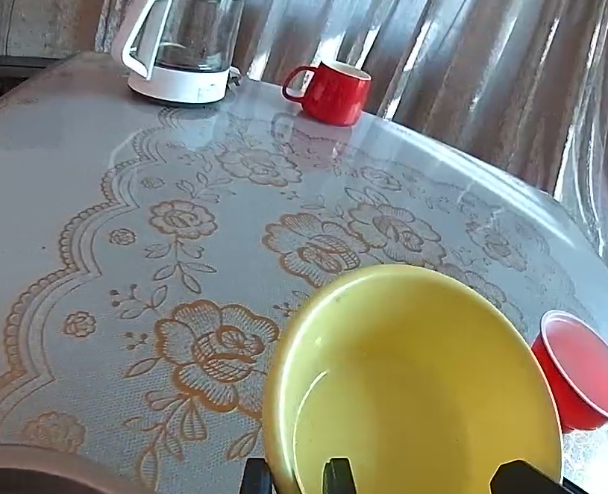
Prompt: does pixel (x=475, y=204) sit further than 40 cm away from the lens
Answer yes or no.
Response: Yes.

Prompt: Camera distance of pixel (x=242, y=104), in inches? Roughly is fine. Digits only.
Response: 25

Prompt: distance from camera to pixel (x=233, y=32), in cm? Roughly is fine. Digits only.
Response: 56

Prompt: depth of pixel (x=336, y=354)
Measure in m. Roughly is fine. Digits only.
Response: 0.16

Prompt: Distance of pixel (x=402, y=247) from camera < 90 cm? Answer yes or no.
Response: Yes.

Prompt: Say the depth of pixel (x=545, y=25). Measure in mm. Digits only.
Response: 1457

